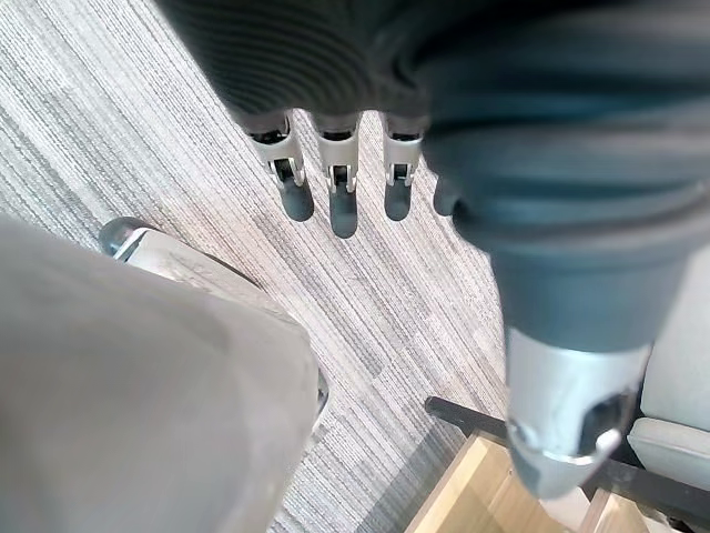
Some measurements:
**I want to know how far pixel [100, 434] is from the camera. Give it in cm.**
7.2 centimetres

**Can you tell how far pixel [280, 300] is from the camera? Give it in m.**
0.449 metres

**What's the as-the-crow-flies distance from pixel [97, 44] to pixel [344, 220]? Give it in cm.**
42.9 centimetres

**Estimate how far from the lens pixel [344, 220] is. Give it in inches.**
6.3 inches

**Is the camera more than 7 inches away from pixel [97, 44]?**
yes

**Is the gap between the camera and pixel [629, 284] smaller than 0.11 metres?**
yes

